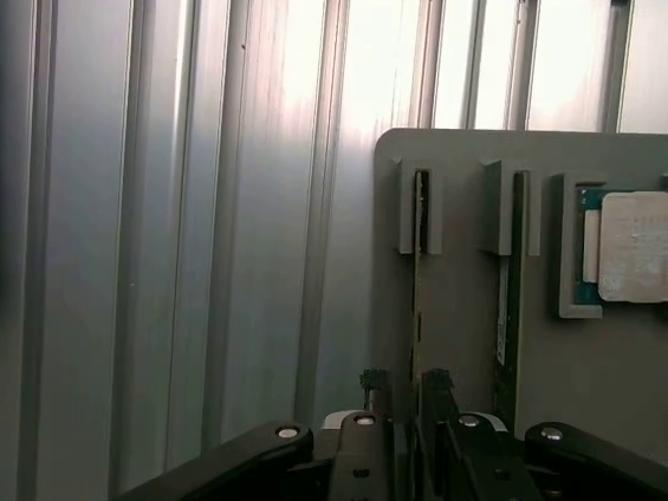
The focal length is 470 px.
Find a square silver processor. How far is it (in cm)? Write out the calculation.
Location: (652, 244)
Opposite edges: (652, 192), (652, 301)
Span in the image = 301 - 192 = 109 px
Physical span ≈ 4.3 cm
Depth = focal length × physical span / span in the image = 470 × 4.3 / 109 = 18.5 cm
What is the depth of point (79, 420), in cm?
20.1
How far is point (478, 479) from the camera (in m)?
0.081
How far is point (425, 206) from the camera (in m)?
0.172
